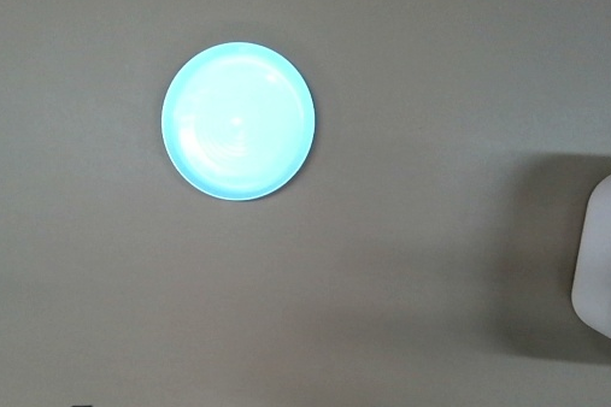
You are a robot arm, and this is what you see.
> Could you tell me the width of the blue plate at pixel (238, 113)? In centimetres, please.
Somewhere near 18.4 cm.
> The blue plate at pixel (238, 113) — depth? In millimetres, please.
Around 571 mm.
